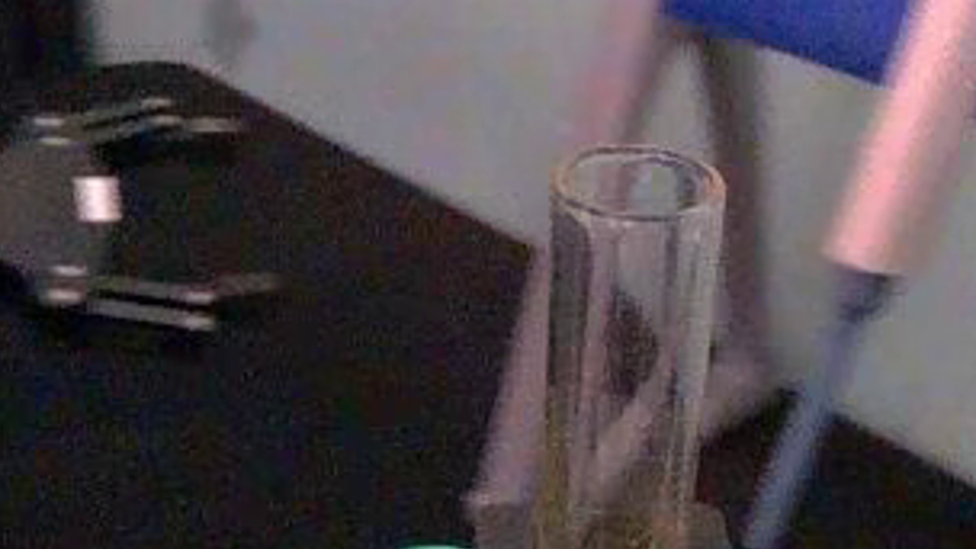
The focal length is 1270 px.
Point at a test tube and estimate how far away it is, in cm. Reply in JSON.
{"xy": [618, 524], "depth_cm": 12.9}
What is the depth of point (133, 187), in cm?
75.0
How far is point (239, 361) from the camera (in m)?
0.586
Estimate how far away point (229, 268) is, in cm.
66.8
